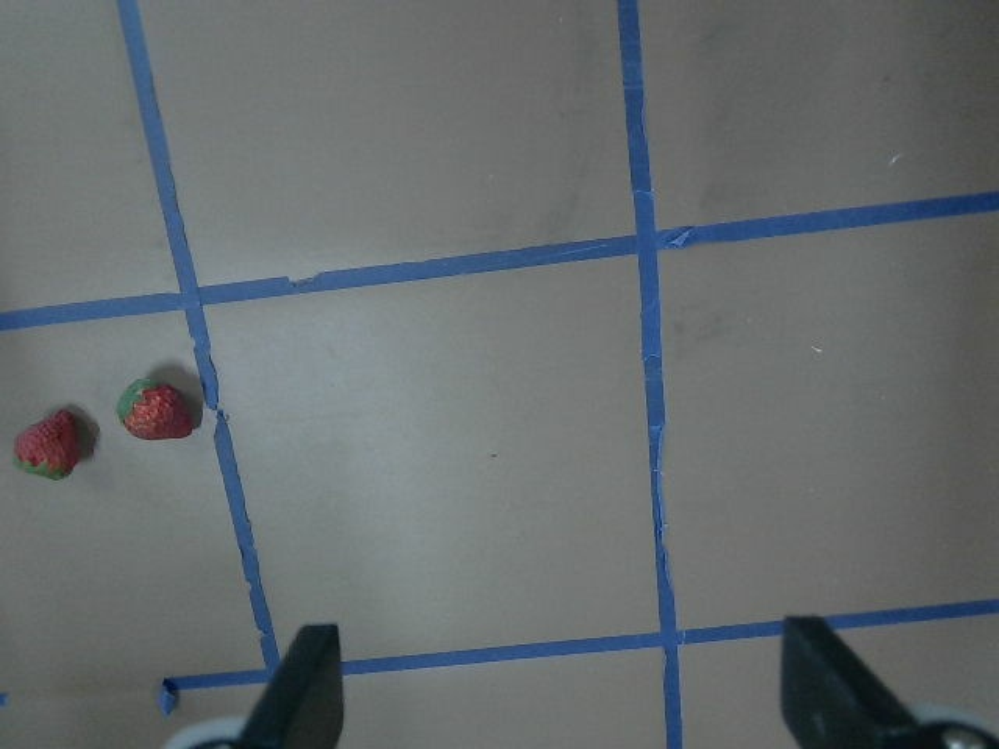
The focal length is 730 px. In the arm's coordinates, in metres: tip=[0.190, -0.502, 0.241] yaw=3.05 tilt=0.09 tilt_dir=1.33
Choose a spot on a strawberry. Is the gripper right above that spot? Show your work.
Strawberry: pixel (47, 451)
Spot straight below the gripper: (534, 397)
Error right in the picture ≈ -0.257 m
Error up in the picture ≈ -0.019 m
Picture right, in the arm's axes = (cos(yaw), sin(yaw)) = (cos(3.05), sin(3.05)) = (-0.996, 0.091)
Picture up, in the arm's axes = (-sin(yaw), cos(yaw)) = (-0.091, -0.996)
Move = error right · picture right + error up · picture up = -0.257 · (-0.996, 0.091) + (-0.019) · (-0.091, -0.996) = (0.258, -0.004) m
Goal = tip + move = (0.190, -0.502) + (0.258, -0.004) = (0.448, -0.506) m
Distance to move = √(0.258² + (-0.004)²) = 0.258 m
Lined up (within 0.02 m)? 0.258 ≥ 0.02, so no
